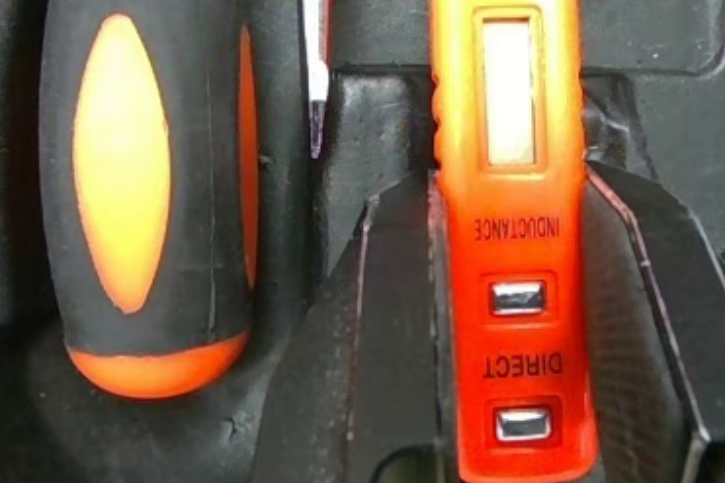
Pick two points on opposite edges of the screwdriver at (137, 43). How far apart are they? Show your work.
Real size ≈ 2.3 cm
Edges: (45, 44), (248, 42)
Size in pixels = √((248 − 45)² + (44 − 42)²) = 203 px
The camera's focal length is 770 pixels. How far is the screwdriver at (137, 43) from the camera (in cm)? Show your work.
Depth = focal length × real size / size in pixels = 770 × 2.3 / 203 = 8.7 cm
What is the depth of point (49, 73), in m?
0.088
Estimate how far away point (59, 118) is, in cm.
8.7
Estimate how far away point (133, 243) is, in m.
0.086
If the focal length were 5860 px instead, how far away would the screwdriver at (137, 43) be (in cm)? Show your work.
Depth = focal length × real size / size in pixels = 5860 × 2.3 / 203 = 66.4 cm
